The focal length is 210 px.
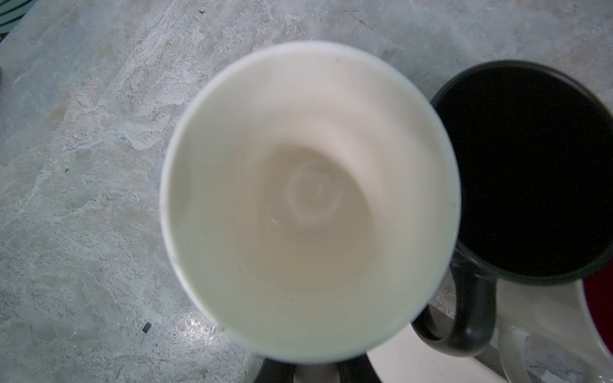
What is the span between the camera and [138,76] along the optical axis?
0.666 feet

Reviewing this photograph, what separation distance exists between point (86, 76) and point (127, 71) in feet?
0.128

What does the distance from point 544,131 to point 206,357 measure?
0.246 meters

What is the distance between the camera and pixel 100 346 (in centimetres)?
16.7

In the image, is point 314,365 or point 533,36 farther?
point 533,36

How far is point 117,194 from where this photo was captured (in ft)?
0.610

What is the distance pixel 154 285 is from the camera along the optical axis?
6.81 inches

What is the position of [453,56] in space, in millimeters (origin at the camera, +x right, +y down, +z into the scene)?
(124, -111, 195)

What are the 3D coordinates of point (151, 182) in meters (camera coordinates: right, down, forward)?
(-0.142, -0.005, 0.187)

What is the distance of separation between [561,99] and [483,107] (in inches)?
1.01

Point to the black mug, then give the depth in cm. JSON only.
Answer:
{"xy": [531, 172], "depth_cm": 11.2}

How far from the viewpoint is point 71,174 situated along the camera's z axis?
0.190m

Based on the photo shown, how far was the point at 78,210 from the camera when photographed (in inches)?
7.27

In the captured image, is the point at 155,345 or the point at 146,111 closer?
the point at 155,345

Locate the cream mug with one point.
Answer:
(308, 199)

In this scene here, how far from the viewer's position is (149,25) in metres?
0.211

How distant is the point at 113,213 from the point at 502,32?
37.6 centimetres

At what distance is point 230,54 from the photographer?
20.3cm
